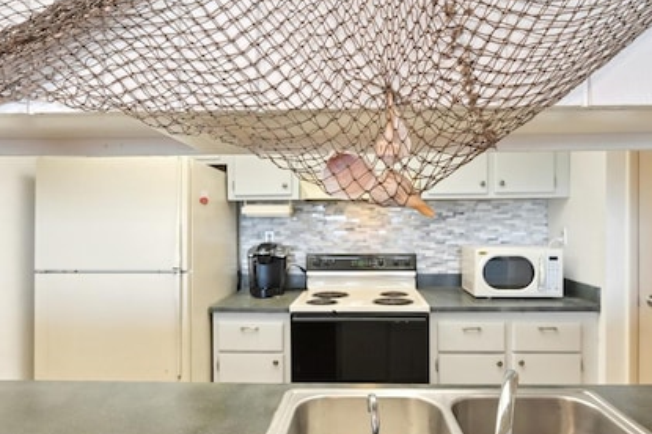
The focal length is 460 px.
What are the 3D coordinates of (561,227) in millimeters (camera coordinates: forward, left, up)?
(2984, -1572, -67)

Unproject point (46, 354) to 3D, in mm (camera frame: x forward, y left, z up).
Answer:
(2407, 1397, -690)

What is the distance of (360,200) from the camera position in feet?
1.97

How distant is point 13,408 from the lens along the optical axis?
1.24 metres

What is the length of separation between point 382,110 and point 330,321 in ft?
7.02

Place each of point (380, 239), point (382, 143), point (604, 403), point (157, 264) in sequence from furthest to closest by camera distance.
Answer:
point (380, 239), point (157, 264), point (604, 403), point (382, 143)

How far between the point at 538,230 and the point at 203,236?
2.26 metres

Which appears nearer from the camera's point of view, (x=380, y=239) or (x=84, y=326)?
(x=84, y=326)

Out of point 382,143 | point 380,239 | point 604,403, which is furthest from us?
point 380,239

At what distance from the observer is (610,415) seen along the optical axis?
3.93 ft

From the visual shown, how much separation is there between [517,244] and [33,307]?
9.89 ft

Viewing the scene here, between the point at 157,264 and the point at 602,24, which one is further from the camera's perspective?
the point at 157,264

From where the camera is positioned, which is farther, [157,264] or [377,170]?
[157,264]

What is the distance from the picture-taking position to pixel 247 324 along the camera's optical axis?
2682mm

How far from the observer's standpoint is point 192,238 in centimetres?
245

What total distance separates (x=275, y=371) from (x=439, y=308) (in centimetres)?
100

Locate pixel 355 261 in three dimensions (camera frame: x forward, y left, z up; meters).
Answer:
(3.25, -0.22, -0.31)

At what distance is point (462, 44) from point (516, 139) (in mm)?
408

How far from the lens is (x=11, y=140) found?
101 centimetres

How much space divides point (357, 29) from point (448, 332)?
2.30 m

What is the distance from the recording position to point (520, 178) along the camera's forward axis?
2.92 metres

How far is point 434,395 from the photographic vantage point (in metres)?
1.39

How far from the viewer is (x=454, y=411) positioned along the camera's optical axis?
1.41 meters
